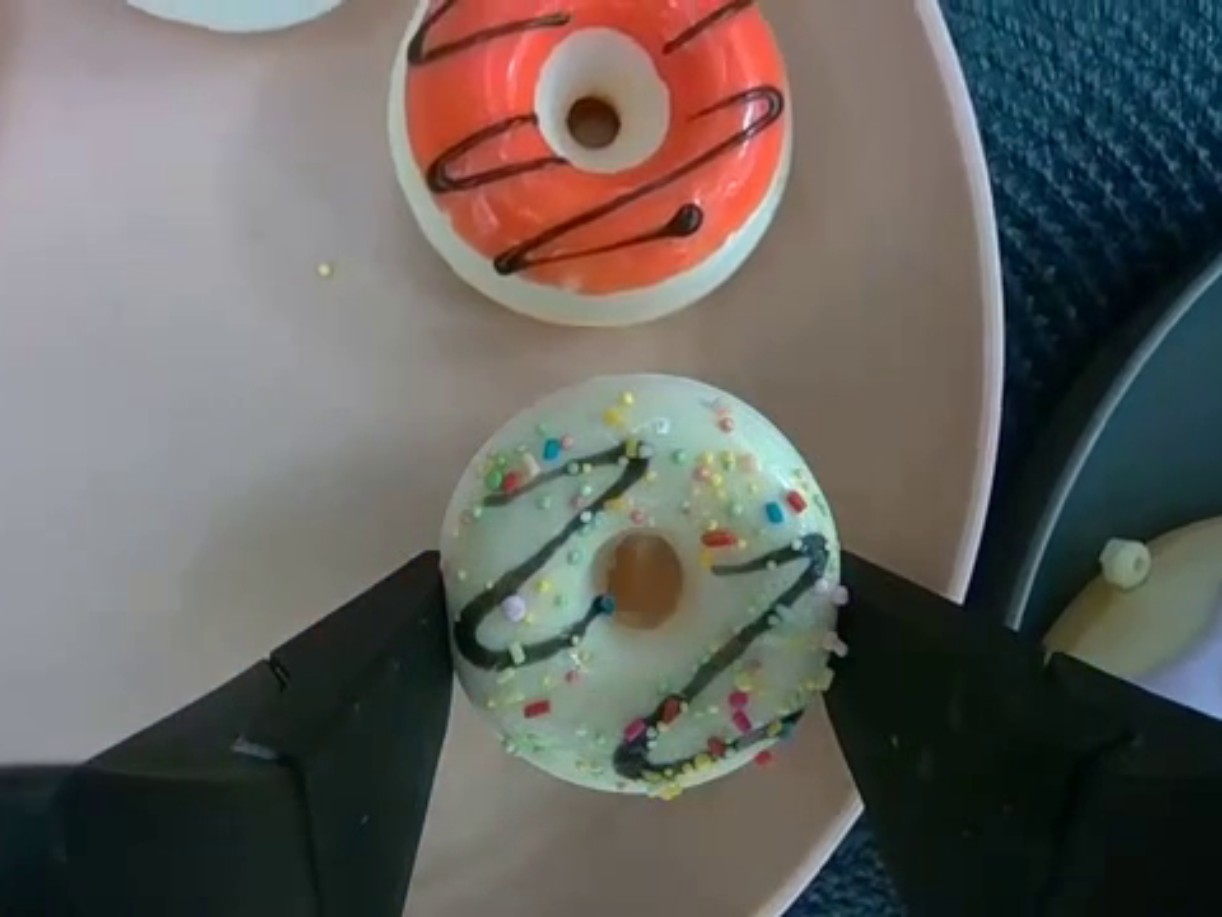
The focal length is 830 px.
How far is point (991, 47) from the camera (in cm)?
12.4
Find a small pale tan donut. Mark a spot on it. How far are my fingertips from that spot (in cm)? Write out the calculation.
Where the fingertips would meet: at (653, 600), depth ≈ 10.9 cm
Small pale tan donut: at (642, 584), depth ≈ 9.5 cm
Forward = object depth - fingertip depth = 9.5 - 10.9 = -1.4 cm
Right of the fingertips ≈ -0.2 cm
Down from the fingertips ≈ -0.4 cm
Straight-line distance = √(forward² + right² + down²) = √((-1.4)² + (-0.2)² + (-0.4)²) = 1.5 cm
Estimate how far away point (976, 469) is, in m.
0.101
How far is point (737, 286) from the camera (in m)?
0.112
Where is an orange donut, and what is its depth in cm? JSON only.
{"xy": [594, 133], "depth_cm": 10.5}
